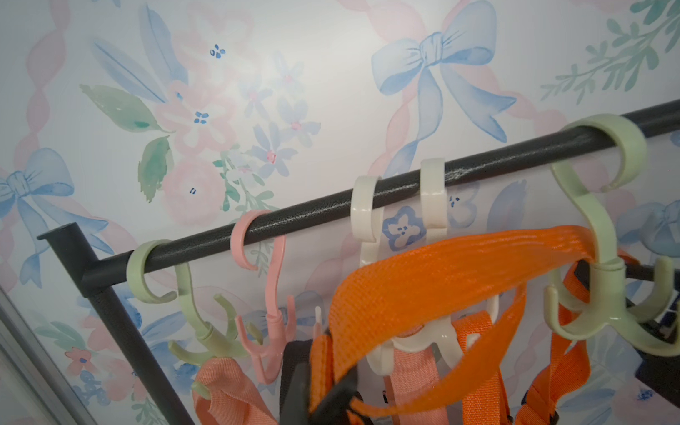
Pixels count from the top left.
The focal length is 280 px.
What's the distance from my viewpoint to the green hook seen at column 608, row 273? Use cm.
I'd say 18.1 cm.
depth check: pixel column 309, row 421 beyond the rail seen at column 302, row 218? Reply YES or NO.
NO
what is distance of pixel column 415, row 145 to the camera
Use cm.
Roughly 36.6 cm from the viewpoint.
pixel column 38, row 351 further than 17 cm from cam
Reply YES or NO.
YES
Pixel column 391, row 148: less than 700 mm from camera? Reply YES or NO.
YES
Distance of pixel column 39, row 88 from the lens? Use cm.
30.7 cm, roughly.
